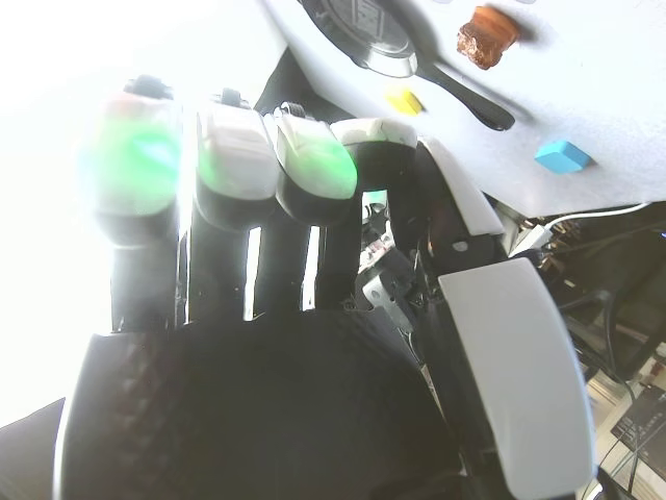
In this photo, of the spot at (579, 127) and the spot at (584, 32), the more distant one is the spot at (579, 127).
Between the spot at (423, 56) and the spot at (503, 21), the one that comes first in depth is the spot at (503, 21).
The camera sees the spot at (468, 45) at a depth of 26 centimeters.
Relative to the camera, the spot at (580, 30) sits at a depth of 22 centimeters.
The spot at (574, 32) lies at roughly 23 centimeters from the camera.
